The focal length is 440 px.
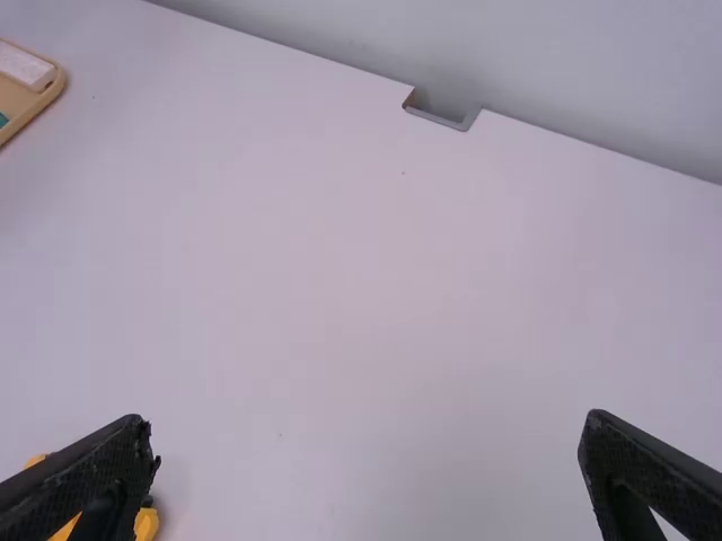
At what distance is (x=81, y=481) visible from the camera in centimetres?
7.3

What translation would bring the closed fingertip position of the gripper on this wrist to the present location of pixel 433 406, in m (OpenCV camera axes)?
(0.043, 0.046, 0.178)

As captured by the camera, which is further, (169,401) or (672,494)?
(169,401)

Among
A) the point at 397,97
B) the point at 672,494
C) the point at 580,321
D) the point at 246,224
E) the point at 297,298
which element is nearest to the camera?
the point at 672,494

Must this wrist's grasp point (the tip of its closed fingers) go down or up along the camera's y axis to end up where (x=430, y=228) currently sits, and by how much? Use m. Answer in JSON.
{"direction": "up", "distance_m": 0.070}

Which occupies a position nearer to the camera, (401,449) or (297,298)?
(401,449)

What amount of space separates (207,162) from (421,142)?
7.36 inches

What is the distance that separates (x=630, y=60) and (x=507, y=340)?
0.215m

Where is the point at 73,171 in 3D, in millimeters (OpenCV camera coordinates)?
(-264, -95, 401)

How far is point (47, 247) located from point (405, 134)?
315 millimetres

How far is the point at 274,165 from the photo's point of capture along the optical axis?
0.377 meters

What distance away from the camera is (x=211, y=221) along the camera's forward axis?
358 mm

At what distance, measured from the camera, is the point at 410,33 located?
0.385 m

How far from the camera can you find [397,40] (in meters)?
0.398

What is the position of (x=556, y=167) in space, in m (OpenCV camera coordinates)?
(0.151, -0.085, 0.343)

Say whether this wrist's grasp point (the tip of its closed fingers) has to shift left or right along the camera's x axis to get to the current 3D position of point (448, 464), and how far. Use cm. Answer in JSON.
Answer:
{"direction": "right", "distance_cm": 5.0}

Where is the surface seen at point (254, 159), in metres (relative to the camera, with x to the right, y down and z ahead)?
(-0.094, -0.101, 0.383)

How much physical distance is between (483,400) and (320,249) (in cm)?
15.6

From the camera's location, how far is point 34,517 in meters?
0.064

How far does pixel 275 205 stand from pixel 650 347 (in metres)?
0.282

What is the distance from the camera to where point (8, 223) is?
38.2 cm

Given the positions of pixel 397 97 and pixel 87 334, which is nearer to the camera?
pixel 87 334

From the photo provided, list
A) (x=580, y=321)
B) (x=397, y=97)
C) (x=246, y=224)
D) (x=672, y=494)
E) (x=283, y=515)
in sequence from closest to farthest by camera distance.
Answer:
1. (x=672, y=494)
2. (x=283, y=515)
3. (x=580, y=321)
4. (x=246, y=224)
5. (x=397, y=97)

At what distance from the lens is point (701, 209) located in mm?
312

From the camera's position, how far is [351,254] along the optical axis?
329 millimetres

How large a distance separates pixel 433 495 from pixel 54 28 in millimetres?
629

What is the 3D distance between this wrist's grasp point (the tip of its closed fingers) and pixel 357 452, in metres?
0.186
